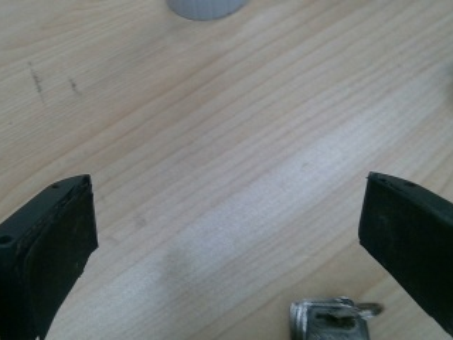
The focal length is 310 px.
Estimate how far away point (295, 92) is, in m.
0.166
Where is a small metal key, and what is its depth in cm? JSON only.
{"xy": [326, 320], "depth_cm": 11.6}
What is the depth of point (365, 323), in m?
0.115
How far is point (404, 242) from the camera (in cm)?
7.8
